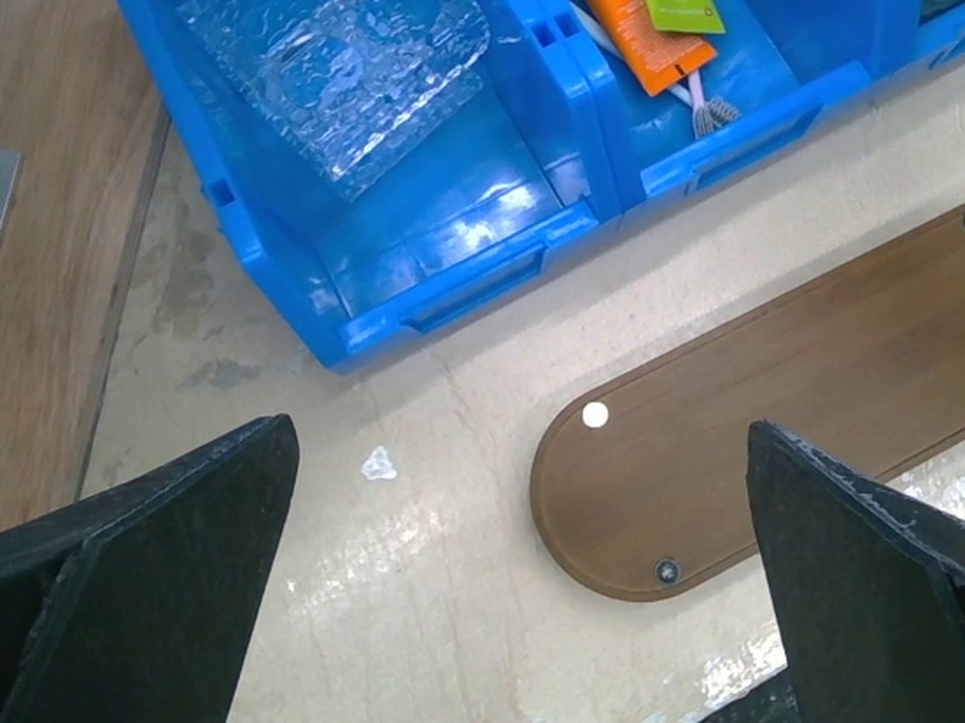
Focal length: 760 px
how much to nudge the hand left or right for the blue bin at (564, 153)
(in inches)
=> Right 0.4 inches.
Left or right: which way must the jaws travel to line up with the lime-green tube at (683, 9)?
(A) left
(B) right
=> (B) right
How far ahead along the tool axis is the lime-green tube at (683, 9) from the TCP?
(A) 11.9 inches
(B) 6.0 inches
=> (A) 11.9 inches
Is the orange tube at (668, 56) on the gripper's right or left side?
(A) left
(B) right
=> (B) right
